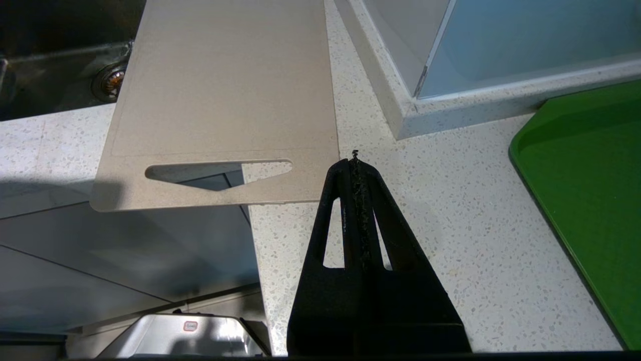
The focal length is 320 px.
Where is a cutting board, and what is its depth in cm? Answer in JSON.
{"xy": [226, 90], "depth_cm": 39.0}
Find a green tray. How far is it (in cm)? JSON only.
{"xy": [591, 190], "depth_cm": 34.0}
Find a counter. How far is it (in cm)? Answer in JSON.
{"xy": [450, 241], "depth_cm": 31.1}
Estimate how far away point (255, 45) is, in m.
0.42
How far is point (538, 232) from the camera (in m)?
0.32
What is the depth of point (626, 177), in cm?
34.7
